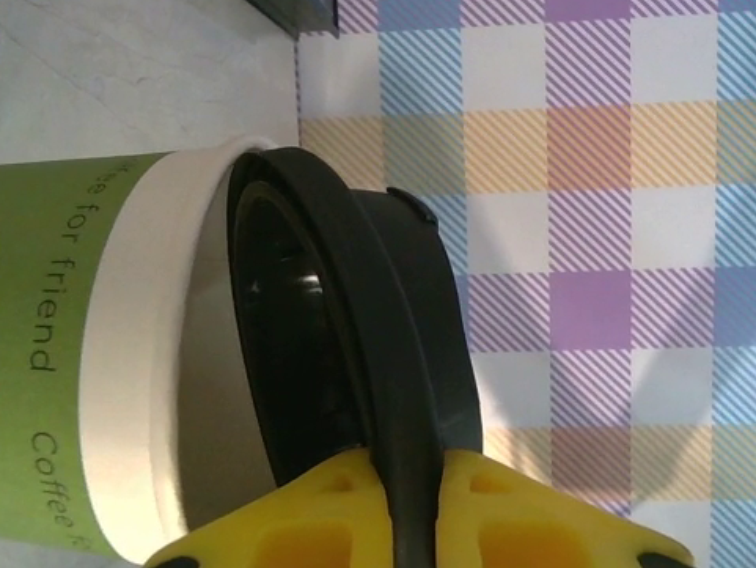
Which way, right or left, should the robot turn its wrist to bring the small green cup near (24, 348) to the middle of the picture?

Left

Suppose the image is rotated so its left edge becomes the top edge. Would the black lid near (370, 318) be above or below the small green cup near (24, 348)?

Below

